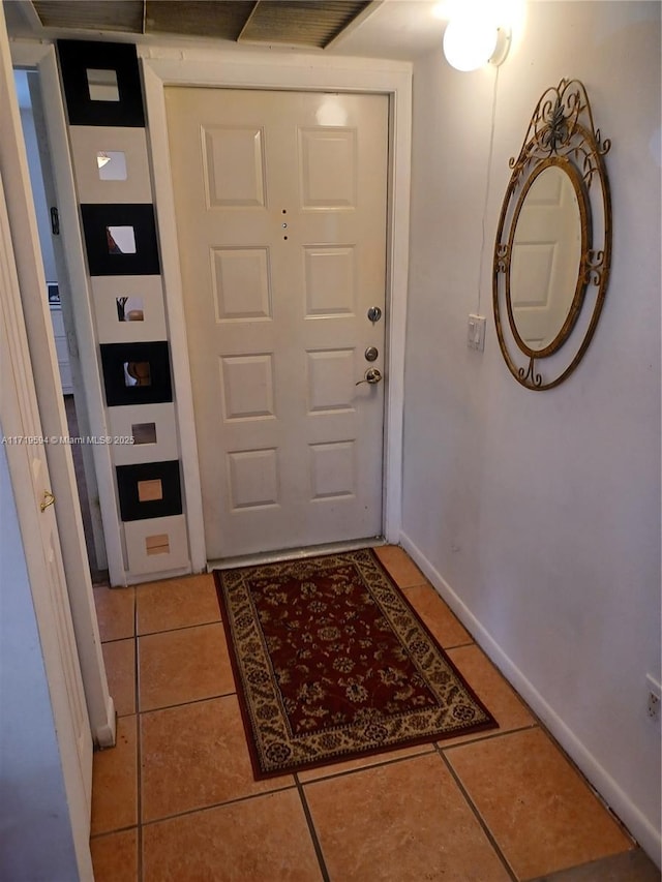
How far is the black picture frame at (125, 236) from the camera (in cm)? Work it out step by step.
Edges: (84, 240), (157, 240)
Actual size ~ 27.6 cm
Size in the image = 157 - 84 = 73 px
Focal length ~ 600 px
Distance from the camera = focal length * actual size / size in the image = 600 * 27.6 / 73 = 226.8 cm
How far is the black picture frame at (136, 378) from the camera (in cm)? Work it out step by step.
Edges: (102, 374), (171, 374)
Actual size ~ 27.6 cm
Size in the image = 171 - 102 = 69 px
Distance from the camera = focal length * actual size / size in the image = 600 * 27.6 / 69 = 240.0 cm
